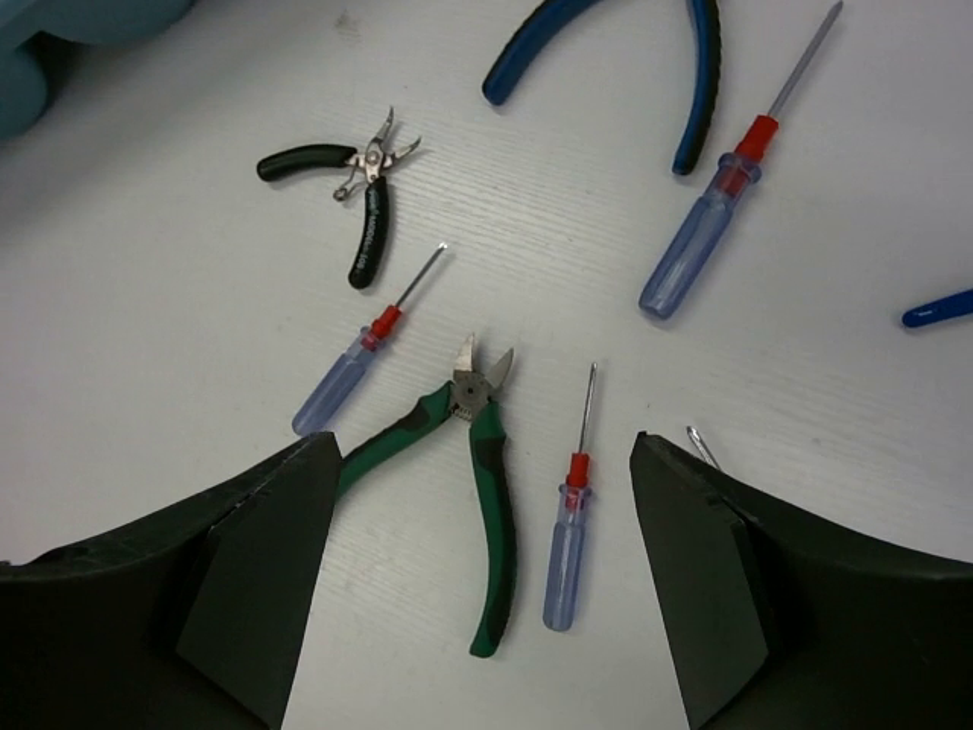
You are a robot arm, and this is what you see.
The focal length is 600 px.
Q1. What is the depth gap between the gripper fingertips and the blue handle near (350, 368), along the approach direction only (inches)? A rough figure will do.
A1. About 5 in.

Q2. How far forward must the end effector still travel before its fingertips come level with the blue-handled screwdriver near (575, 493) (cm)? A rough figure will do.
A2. 6 cm forward.

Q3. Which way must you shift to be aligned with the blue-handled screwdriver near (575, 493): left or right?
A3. right

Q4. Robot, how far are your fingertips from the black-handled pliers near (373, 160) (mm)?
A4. About 222 mm straight-line.

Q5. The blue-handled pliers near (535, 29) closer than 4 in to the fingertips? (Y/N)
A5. N.

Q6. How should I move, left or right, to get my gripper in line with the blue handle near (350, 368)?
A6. Going by the photo, left.

